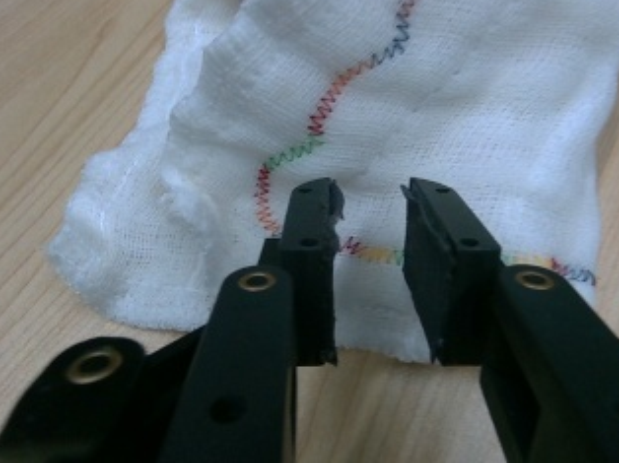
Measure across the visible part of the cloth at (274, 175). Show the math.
Physical size ≈ 14.8 cm
Opposite edges: (83, 175), (596, 175)
Size in the image = 596 - 83 = 513 px
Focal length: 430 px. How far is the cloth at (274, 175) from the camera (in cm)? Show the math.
Depth = focal length * physical size / size in the image = 430 * 14.8 / 513 = 12.4 cm
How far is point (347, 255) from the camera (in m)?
0.103
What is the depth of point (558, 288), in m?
0.070
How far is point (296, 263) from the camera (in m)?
0.076
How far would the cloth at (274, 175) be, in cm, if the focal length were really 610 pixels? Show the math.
Depth = focal length * physical size / size in the image = 610 * 14.8 / 513 = 17.6 cm
